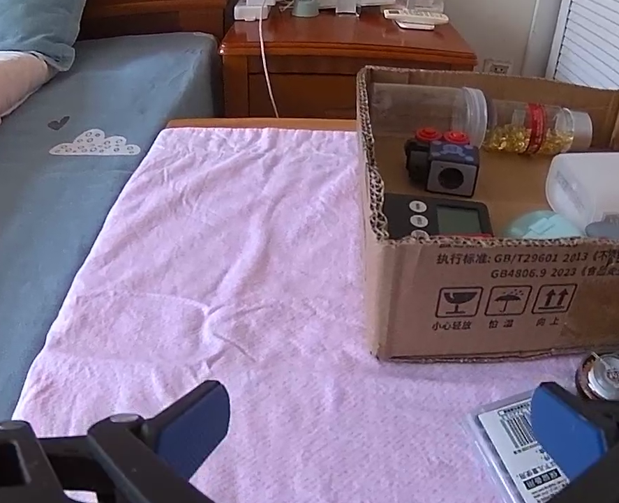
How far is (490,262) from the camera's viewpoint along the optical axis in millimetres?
213

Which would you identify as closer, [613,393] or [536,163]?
[613,393]

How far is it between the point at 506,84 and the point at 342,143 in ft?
0.492

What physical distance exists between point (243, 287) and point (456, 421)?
142mm

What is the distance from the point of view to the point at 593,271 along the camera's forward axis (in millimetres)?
216

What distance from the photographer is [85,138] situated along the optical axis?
0.648 m

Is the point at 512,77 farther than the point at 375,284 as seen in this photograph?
Yes

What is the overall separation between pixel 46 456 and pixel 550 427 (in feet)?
0.381

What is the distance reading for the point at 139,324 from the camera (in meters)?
0.279

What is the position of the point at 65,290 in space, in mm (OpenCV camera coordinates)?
(-216, 33, 423)

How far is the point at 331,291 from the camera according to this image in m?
0.299

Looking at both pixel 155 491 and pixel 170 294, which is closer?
pixel 155 491

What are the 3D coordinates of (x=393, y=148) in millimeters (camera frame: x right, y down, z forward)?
(66, -83, 409)

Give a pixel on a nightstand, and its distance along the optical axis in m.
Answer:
(345, 40), 0.908 m

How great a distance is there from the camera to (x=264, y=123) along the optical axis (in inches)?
18.70

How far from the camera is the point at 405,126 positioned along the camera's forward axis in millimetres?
387

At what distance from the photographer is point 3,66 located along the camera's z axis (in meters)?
0.687

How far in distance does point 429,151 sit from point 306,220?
9.8 centimetres

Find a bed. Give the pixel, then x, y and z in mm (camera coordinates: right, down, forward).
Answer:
(3, 186), at (-375, -79, 553)
